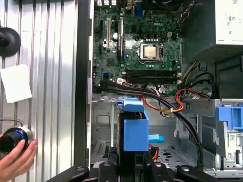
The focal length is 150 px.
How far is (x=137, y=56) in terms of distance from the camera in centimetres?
42.5

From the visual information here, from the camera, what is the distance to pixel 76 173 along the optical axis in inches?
3.76

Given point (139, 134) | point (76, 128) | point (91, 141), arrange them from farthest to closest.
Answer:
1. point (91, 141)
2. point (76, 128)
3. point (139, 134)

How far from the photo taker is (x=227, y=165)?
0.274m

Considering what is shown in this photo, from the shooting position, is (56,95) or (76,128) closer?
(76,128)

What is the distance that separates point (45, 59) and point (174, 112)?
0.374 meters

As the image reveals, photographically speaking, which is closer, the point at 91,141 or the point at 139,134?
the point at 139,134

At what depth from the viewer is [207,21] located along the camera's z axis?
1.049ft

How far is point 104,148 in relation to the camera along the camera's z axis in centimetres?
36.8

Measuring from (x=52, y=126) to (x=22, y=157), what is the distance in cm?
9.6

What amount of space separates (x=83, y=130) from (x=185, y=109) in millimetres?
268

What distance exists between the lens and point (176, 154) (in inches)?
15.03

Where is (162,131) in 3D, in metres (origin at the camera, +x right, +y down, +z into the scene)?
(0.115, 0.116, 0.431)

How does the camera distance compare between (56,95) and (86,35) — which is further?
(56,95)

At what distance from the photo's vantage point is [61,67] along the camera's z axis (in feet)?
1.422

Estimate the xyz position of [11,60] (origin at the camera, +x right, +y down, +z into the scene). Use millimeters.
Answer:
(-309, -87, 428)

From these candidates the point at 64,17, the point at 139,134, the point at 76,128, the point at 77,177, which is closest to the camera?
the point at 77,177

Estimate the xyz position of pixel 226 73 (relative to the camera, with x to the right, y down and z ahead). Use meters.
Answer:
(0.275, -0.044, 0.396)

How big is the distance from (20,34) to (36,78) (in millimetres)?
139

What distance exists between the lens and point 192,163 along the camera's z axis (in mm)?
321

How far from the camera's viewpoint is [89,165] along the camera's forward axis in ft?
0.839

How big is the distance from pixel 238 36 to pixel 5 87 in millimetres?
567
